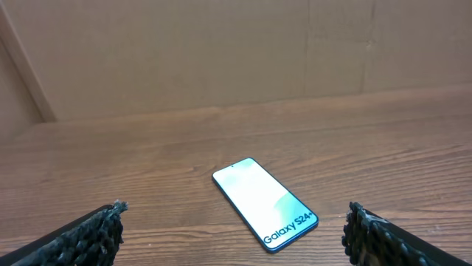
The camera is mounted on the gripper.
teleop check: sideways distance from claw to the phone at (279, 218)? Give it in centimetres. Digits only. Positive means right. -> 5.2
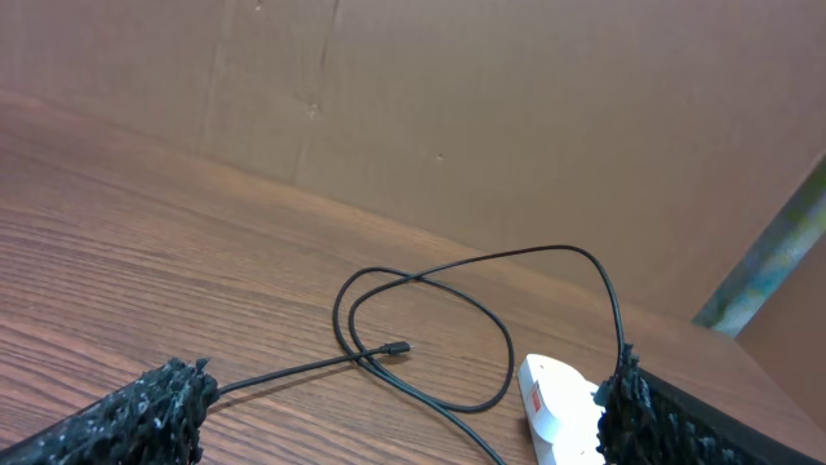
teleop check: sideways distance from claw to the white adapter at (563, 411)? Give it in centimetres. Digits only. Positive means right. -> 11.3
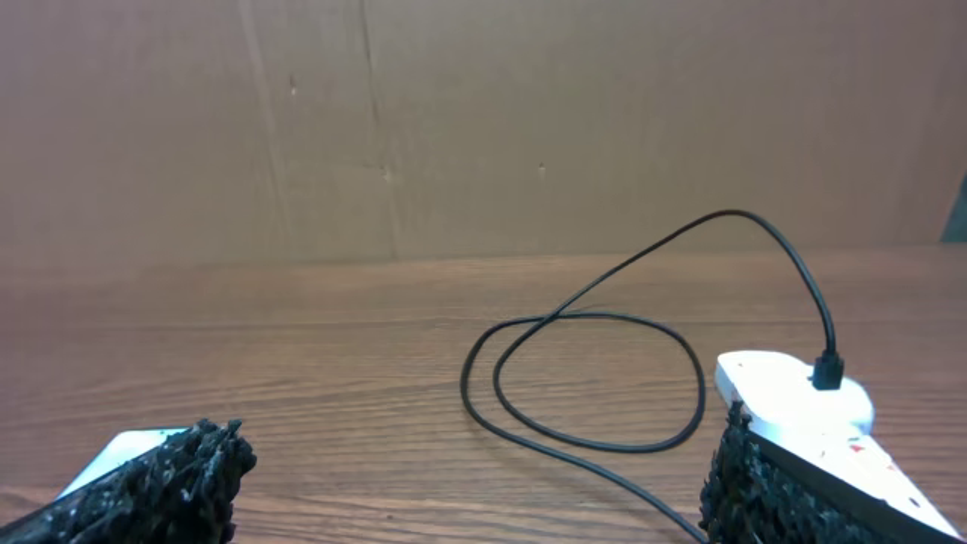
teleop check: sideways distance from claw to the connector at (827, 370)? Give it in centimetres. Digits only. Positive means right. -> 20.0
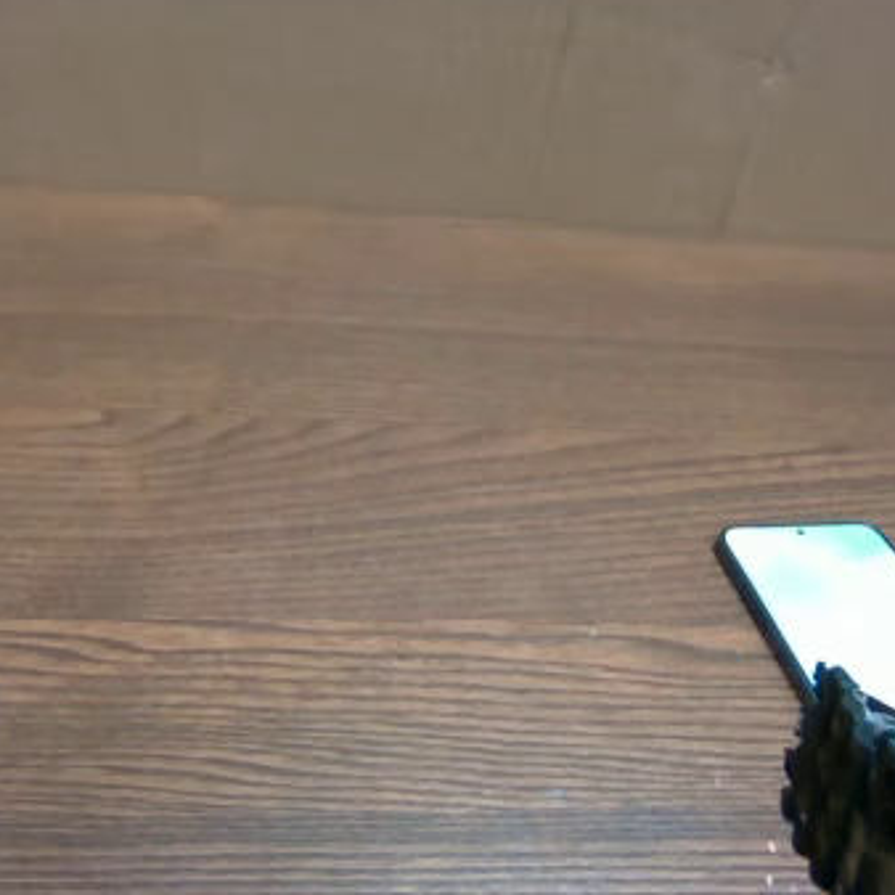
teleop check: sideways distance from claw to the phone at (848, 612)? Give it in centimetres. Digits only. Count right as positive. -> 17.3
